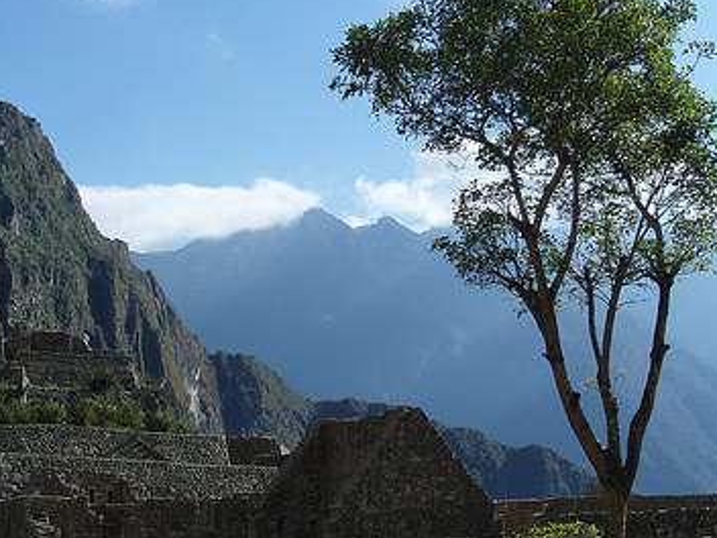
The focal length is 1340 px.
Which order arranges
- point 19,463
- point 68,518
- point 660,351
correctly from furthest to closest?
point 19,463
point 68,518
point 660,351

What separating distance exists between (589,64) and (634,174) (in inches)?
74.6

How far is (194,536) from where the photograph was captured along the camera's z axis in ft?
94.0

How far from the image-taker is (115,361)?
49.1 meters

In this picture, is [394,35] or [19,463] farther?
[19,463]

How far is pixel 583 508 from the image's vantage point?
108 feet

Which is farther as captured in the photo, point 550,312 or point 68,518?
point 68,518

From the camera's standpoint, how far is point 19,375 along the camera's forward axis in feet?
142

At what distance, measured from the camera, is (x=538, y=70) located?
21.3 meters

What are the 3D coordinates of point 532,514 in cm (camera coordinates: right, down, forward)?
(444, 625, 3393)

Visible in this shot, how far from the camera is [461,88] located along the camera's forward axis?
22.1 meters

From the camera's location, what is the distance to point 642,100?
68.9 feet

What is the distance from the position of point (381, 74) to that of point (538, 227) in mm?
4047

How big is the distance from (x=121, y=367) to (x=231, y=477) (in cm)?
1108

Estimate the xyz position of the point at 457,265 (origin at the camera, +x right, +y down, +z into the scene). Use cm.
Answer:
(163, -5, 2211)

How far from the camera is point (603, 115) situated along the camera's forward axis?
21203 millimetres

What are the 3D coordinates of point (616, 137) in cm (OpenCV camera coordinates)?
(406, -207, 2123)

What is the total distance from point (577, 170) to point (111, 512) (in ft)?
42.5

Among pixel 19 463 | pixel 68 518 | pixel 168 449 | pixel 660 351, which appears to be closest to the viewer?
pixel 660 351

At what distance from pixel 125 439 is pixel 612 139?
2315 cm

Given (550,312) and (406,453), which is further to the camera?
(406,453)

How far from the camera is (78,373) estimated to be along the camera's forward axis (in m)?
46.8

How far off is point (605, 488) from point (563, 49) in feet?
22.4
